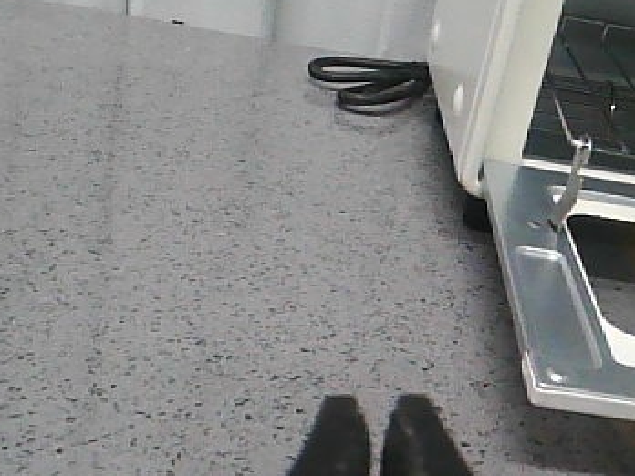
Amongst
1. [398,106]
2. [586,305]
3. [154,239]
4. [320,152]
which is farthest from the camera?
[398,106]

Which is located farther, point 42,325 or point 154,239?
point 154,239

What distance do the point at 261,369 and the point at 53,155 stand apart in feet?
0.607

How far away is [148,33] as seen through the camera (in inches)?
24.80

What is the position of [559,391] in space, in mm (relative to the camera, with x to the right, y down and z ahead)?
(73, 46, 268)

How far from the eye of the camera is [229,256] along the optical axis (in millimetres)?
378

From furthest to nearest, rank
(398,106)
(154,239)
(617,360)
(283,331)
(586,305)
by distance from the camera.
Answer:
(398,106)
(154,239)
(283,331)
(586,305)
(617,360)

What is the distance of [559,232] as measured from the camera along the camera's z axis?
0.354 m

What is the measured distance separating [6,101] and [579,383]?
34.8 cm

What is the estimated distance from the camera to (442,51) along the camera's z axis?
504mm

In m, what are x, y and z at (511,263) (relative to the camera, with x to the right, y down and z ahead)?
(0.072, 0.010, 0.327)

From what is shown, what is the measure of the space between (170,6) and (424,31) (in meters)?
0.186

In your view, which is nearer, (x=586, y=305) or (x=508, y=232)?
(x=586, y=305)

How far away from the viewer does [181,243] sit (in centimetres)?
38.3

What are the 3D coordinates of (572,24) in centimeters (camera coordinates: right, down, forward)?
(17.0, -14.3, 58.5)

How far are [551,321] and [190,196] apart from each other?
190mm

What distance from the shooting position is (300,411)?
0.298 metres

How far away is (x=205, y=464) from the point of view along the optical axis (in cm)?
27.1

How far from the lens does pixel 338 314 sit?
1.151 ft

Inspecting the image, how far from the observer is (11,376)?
0.295 meters

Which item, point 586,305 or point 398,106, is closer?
point 586,305

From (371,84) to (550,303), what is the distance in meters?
0.301

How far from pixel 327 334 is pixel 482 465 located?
8.0 cm
